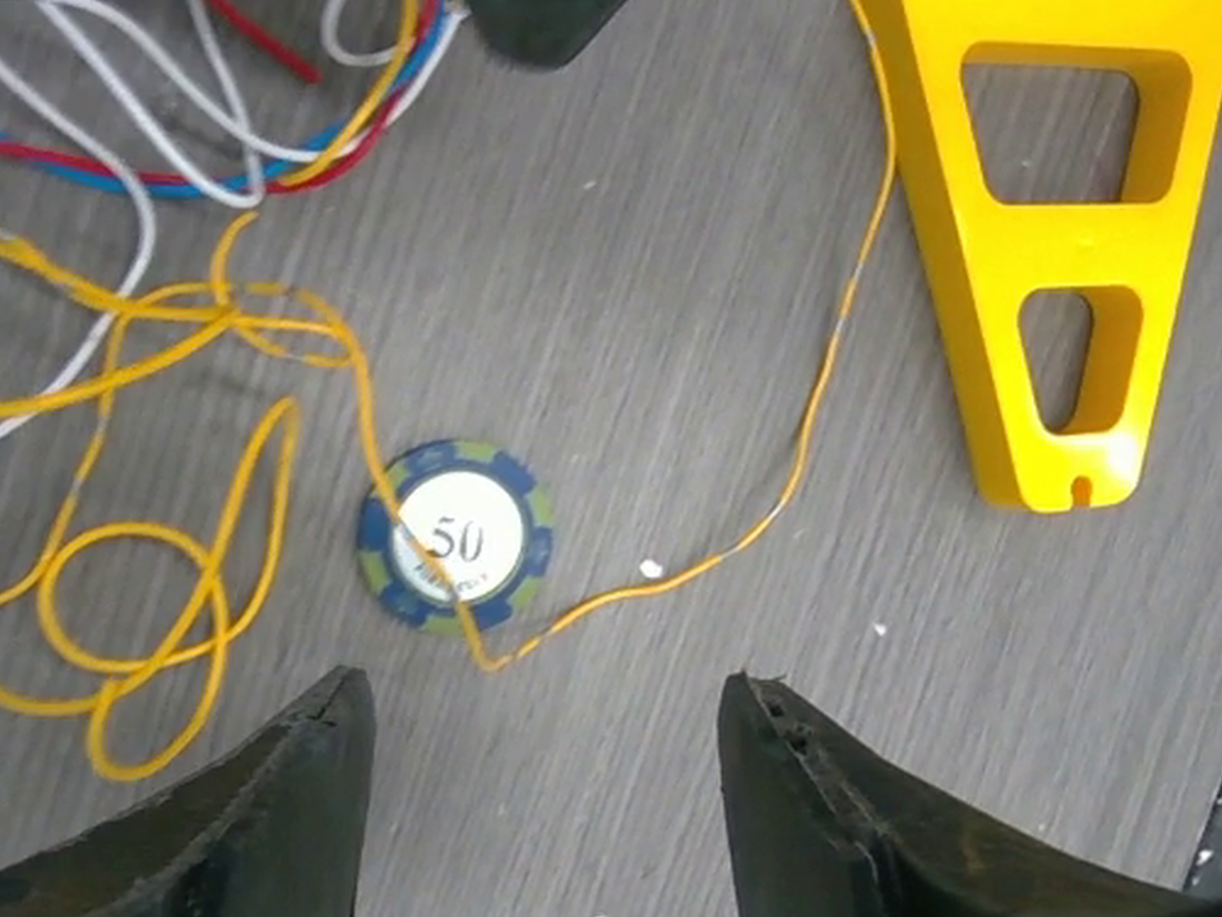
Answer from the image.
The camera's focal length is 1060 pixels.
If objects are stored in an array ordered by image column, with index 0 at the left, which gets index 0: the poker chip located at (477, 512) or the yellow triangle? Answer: The poker chip.
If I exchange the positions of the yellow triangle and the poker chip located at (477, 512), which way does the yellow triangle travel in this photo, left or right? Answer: Left.
